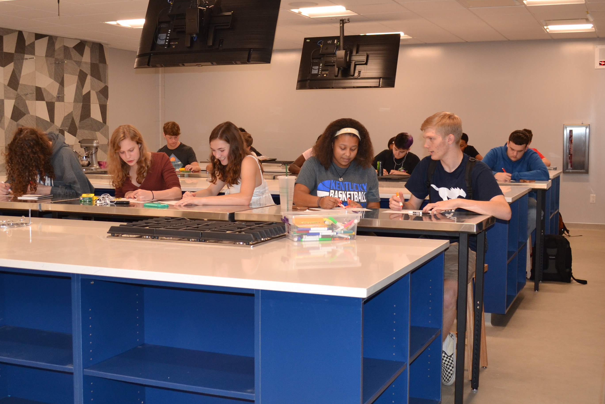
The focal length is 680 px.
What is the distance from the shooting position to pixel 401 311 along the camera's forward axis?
270cm

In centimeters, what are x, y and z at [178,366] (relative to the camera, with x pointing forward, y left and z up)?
(261, 48, -63)

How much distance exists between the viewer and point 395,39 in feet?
25.5

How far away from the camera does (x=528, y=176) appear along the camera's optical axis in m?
6.82

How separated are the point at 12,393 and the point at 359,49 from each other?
577 cm

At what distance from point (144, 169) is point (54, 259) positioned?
251 cm

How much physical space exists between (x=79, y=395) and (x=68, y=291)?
0.64m

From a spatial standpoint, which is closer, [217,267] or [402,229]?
[217,267]

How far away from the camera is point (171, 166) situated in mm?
5096

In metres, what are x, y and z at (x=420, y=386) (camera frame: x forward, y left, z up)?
(3.30, -0.56, -0.88)

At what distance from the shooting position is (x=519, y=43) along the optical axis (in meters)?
10.4

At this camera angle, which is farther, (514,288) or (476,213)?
(514,288)

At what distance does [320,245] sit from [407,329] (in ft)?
1.68

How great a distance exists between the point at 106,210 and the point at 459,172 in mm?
2016

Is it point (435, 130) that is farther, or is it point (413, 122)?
point (413, 122)

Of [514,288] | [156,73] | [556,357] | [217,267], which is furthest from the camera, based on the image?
[156,73]

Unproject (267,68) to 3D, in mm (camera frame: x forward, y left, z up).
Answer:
(11876, 614, 2342)

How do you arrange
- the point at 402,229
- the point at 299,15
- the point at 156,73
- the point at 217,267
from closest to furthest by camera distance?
the point at 217,267 < the point at 402,229 < the point at 299,15 < the point at 156,73

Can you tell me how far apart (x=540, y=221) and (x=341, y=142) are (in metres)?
2.95

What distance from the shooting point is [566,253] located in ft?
21.5

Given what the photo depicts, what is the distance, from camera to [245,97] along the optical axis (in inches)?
473

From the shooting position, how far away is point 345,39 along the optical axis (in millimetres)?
7916

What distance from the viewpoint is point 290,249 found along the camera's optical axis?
2825mm
